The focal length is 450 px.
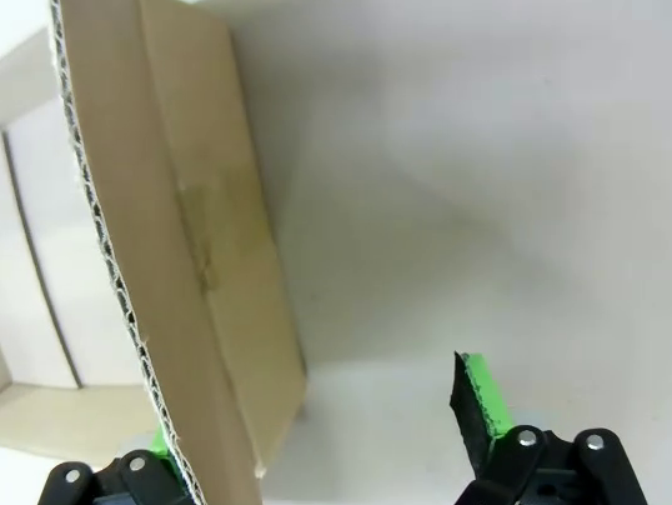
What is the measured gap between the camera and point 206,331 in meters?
0.17

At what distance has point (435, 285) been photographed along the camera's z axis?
0.28m

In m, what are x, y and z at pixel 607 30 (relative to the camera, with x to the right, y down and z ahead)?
(0.163, -0.133, 0.216)

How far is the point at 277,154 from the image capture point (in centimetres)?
28.0

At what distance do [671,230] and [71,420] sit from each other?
459 mm

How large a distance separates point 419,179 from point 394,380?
137mm

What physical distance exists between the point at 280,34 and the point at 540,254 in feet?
0.68

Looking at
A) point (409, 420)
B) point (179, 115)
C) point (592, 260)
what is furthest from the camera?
point (409, 420)

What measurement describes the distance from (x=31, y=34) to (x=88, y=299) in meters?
0.23

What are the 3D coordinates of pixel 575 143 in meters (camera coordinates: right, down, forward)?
(0.141, -0.065, 0.240)

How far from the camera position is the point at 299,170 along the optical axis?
0.28 metres

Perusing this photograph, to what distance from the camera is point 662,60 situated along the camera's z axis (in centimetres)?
21.1

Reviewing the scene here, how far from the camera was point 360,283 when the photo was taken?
291 mm

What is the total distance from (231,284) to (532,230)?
0.18 metres

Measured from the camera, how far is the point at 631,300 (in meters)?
0.26

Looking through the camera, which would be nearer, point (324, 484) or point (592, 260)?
point (592, 260)

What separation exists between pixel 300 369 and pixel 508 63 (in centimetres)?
23.8

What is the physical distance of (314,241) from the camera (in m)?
0.29

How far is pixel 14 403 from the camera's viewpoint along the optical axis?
348 millimetres

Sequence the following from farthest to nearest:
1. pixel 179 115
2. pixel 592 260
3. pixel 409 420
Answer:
1. pixel 409 420
2. pixel 592 260
3. pixel 179 115

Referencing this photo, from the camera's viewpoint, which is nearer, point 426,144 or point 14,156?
point 426,144

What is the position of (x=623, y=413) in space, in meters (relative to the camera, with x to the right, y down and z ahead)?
(0.213, 0.115, 0.274)
